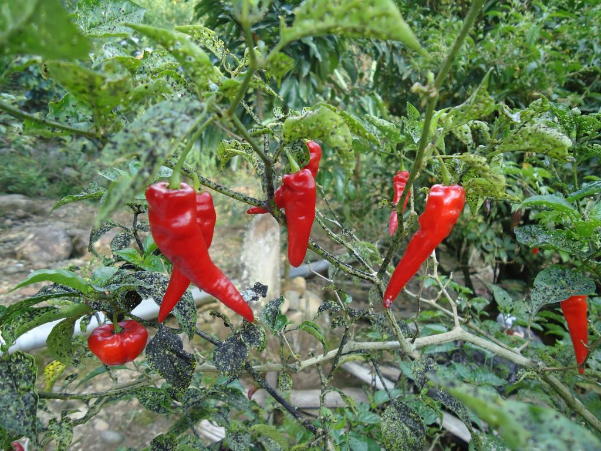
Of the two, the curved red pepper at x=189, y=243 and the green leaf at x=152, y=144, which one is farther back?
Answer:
The curved red pepper sits farther back.
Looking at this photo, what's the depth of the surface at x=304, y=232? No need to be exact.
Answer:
Around 0.36 m.
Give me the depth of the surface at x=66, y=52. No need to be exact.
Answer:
Roughly 0.22 m from the viewpoint.
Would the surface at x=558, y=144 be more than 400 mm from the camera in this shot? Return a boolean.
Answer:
False
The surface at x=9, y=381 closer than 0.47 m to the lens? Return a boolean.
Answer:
True
